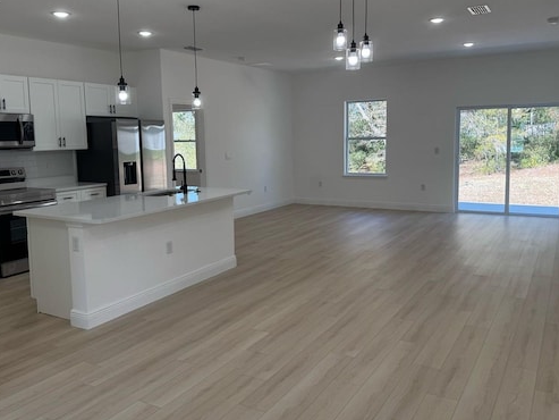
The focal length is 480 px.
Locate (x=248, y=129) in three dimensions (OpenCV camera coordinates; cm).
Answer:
(-57, -148, 877)

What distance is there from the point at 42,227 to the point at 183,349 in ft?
5.22

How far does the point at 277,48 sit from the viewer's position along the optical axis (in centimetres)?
680

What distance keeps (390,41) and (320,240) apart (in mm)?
2891

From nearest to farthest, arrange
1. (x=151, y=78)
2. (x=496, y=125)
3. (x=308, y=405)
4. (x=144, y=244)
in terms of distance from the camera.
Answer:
(x=308, y=405)
(x=144, y=244)
(x=151, y=78)
(x=496, y=125)

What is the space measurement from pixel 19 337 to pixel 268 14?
3725 millimetres

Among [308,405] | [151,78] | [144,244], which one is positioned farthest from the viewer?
[151,78]

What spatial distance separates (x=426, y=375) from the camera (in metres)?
2.98

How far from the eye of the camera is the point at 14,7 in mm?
4362

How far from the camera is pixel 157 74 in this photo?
6744mm

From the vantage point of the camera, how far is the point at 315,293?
4.49m

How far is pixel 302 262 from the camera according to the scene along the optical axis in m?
5.57

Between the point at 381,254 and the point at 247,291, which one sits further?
the point at 381,254

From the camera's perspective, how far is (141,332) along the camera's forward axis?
3.63 m

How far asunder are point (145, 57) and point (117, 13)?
2.20 meters

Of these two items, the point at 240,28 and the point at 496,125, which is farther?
the point at 496,125

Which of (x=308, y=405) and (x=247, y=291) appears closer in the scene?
(x=308, y=405)

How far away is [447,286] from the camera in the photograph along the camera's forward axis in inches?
183

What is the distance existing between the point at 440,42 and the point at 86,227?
547 centimetres

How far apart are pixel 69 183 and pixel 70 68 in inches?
60.2

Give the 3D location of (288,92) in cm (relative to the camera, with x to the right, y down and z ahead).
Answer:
(19, -246, 995)

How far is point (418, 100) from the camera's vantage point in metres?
8.79

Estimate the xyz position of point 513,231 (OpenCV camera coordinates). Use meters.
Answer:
(3.40, 0.30, 7.13)
